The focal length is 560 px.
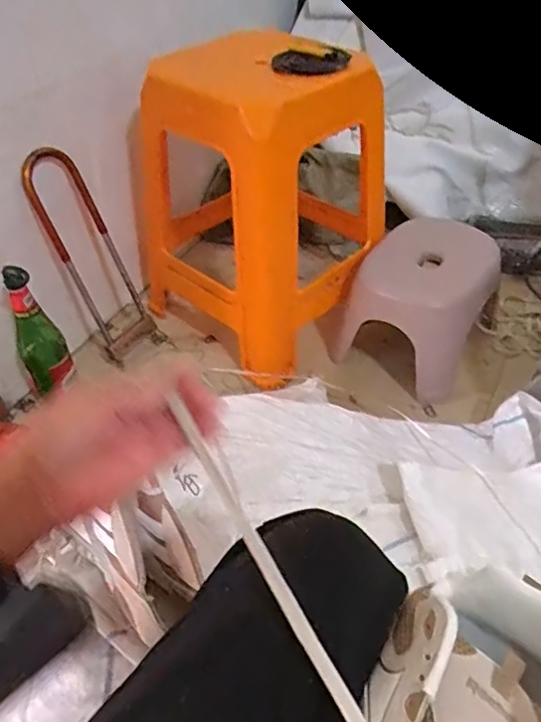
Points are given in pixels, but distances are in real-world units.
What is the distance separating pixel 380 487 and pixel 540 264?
0.67m

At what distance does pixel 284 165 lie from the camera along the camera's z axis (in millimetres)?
765

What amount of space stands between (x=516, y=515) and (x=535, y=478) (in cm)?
5.9

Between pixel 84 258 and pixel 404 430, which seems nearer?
pixel 404 430

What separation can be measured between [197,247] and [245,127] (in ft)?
1.77

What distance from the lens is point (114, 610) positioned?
1.928 feet

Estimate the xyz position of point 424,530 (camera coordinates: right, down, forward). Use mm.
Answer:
(197, 218, 725)

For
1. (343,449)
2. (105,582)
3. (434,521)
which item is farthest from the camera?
(343,449)

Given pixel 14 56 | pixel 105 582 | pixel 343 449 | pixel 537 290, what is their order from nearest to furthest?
pixel 105 582, pixel 343 449, pixel 14 56, pixel 537 290

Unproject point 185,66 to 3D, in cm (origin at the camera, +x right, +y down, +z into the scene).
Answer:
(-11.9, -41.1, 78.7)

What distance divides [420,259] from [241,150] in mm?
354

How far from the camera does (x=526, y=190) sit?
1288 mm

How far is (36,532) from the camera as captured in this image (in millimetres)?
265

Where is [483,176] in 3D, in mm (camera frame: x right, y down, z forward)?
(474, -410, 1257)

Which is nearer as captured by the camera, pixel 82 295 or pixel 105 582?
pixel 105 582

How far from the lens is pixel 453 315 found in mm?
926

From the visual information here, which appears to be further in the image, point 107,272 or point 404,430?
point 107,272

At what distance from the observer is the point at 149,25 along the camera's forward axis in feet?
3.48

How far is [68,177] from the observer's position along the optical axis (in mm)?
915

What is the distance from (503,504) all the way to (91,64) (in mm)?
995

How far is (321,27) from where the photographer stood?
1368 millimetres

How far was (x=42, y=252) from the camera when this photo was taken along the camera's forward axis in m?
0.96

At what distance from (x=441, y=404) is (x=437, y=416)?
0.99 inches
